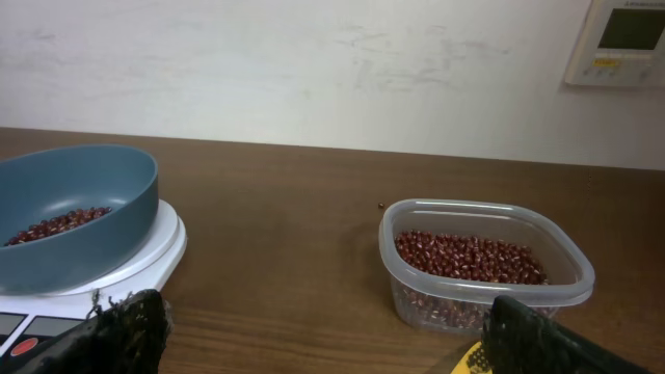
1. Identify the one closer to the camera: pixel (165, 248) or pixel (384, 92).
pixel (165, 248)
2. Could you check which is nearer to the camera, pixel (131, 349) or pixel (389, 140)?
pixel (131, 349)
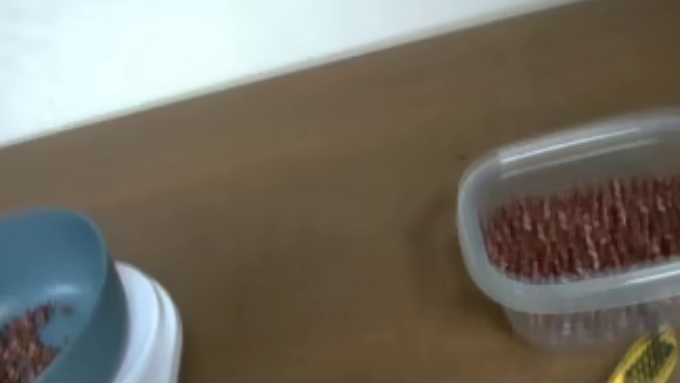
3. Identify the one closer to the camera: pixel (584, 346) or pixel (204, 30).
pixel (584, 346)
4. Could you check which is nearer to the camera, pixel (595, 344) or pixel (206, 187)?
pixel (595, 344)
